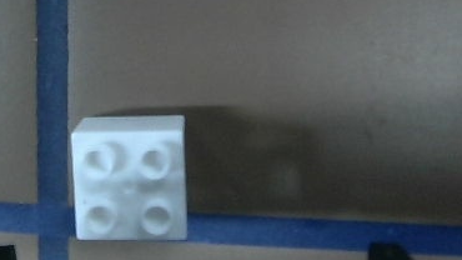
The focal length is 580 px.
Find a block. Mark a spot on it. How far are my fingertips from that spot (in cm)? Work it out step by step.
Where the fingertips would meet: at (195, 254), depth ≈ 16.0 cm
Block: at (129, 168), depth ≈ 16.4 cm
Forward = object depth - fingertip depth = 16.4 - 16.0 = 0.4 cm
Right of the fingertips ≈ -1.8 cm
Down from the fingertips ≈ -2.3 cm
Total distance = sqrt(forward^2 + right^2 + down^2) = sqrt(0.4^2 + (-1.8)^2 + (-2.3)^2) = 2.9 cm
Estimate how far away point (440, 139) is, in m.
0.18
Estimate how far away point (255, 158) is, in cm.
18.2
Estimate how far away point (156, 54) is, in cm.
18.2
